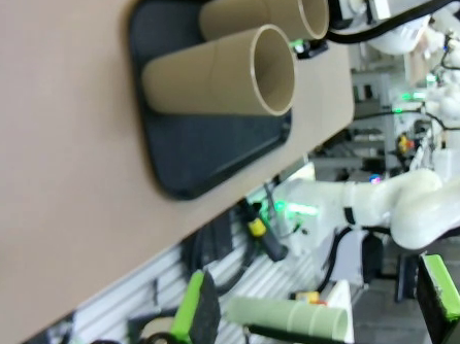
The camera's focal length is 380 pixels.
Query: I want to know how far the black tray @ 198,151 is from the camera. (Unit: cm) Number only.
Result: 48.6
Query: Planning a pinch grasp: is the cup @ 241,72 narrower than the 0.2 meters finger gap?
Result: Yes.
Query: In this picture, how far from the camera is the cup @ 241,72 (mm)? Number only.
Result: 320
